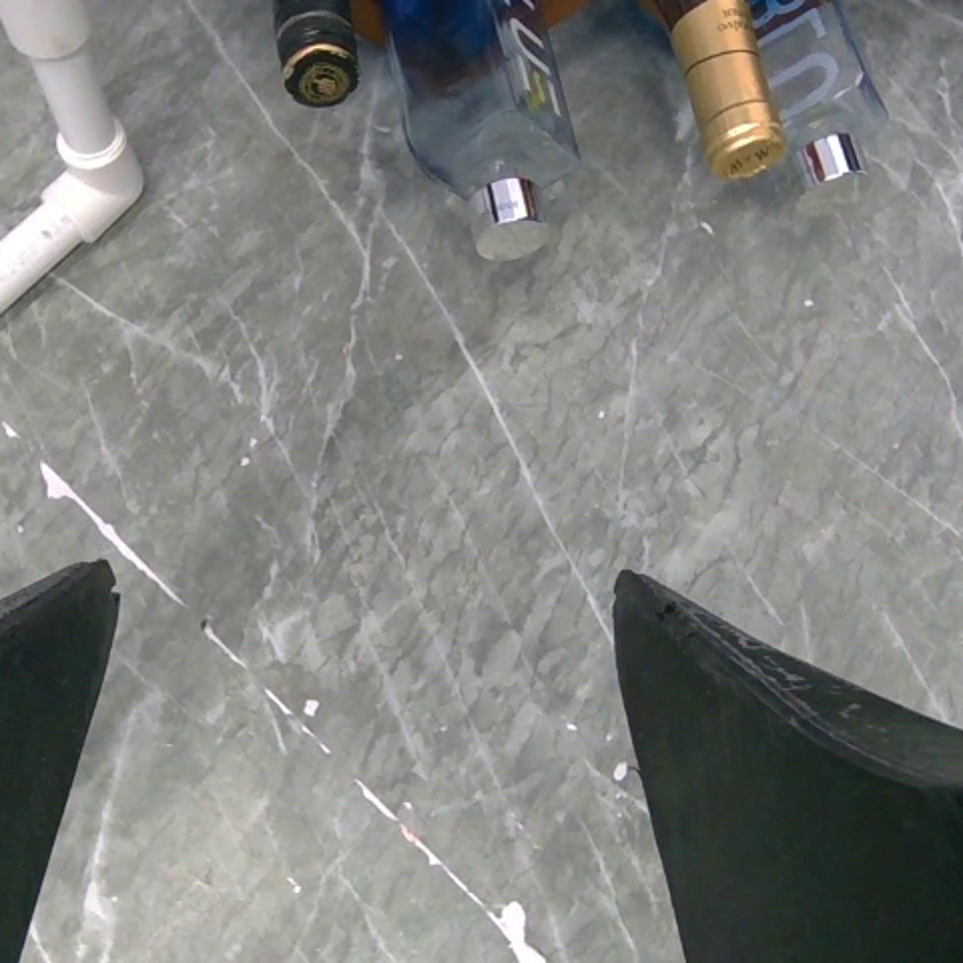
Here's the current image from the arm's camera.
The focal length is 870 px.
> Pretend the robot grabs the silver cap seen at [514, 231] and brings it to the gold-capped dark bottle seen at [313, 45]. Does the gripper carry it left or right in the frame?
left
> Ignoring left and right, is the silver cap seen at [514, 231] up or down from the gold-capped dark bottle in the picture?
down
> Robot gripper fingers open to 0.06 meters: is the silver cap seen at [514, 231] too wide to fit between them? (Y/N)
N
